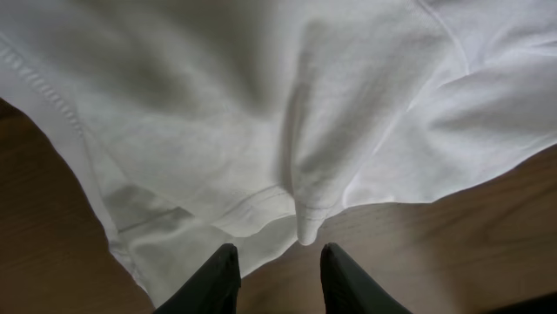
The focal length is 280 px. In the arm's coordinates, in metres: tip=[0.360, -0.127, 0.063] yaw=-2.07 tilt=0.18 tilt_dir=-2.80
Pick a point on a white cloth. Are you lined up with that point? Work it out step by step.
White cloth: at (240, 117)
Spot straight below the gripper: (260, 144)
Gap right in the picture ~ -0.010 m
Gap up in the picture ~ 0.017 m
Picture right, in the arm's axes = (cos(yaw), sin(yaw)) = (cos(-2.07), sin(-2.07)) = (-0.479, -0.878)
Picture up, in the arm's axes = (-sin(yaw), cos(yaw)) = (0.878, -0.479)
Move = gap right * picture right + gap up * picture up = -0.010 * (-0.479, -0.878) + 0.017 * (0.878, -0.479) = (0.020, 0.001) m
New position = tip + move = (0.360, -0.127) + (0.020, 0.001) = (0.380, -0.126) m
Length of the move = sqrt(0.020**2 + 0.001**2) = 0.02002 m
Lined up (within 0.02 m)? 0.02002 >= 0.02, so no
